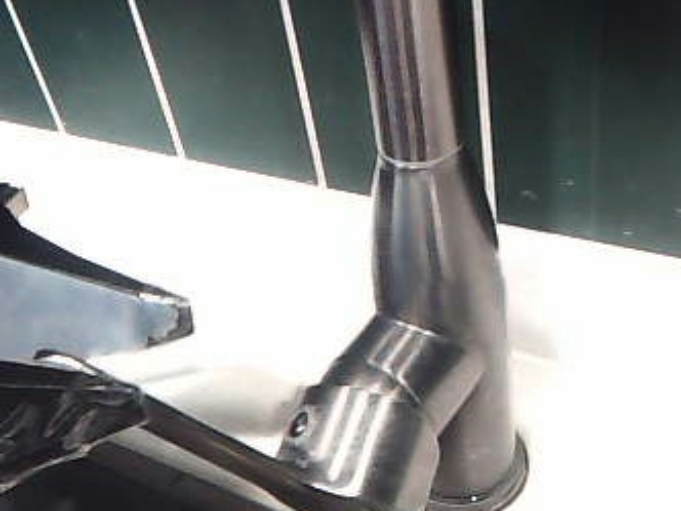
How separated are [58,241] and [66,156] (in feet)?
0.192

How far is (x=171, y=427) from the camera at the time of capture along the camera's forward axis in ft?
0.781

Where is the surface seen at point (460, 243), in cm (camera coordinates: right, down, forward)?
(3.4, -0.3, 26.3)

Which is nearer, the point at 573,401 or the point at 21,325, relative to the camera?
the point at 21,325

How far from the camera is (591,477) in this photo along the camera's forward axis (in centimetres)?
33.4

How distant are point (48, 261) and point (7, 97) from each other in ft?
0.829

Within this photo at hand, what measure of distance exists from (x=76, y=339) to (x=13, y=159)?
0.266 meters

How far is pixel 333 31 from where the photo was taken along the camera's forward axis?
0.337m

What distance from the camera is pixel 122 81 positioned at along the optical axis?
414 millimetres

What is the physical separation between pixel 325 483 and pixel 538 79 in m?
0.157

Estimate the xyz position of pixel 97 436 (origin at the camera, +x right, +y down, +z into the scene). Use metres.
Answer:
(-0.056, 0.042, 0.214)

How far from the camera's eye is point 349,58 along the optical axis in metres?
0.341

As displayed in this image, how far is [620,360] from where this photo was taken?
355 mm

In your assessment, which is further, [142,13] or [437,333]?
[142,13]

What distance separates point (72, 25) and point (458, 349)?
23.7 cm

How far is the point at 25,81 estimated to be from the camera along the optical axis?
17.72 inches

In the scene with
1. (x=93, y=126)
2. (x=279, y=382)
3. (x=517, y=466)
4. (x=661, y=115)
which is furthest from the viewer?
(x=93, y=126)

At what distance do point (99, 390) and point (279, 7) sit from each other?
0.182 m

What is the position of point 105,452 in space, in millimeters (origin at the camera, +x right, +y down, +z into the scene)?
(-96, 80, 376)

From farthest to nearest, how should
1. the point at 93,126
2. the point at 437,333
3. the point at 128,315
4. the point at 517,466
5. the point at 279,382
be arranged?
1. the point at 93,126
2. the point at 279,382
3. the point at 517,466
4. the point at 437,333
5. the point at 128,315

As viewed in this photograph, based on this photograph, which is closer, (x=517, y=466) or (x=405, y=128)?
(x=405, y=128)

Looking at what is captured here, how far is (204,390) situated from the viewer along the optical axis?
399mm

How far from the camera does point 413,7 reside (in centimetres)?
22.4
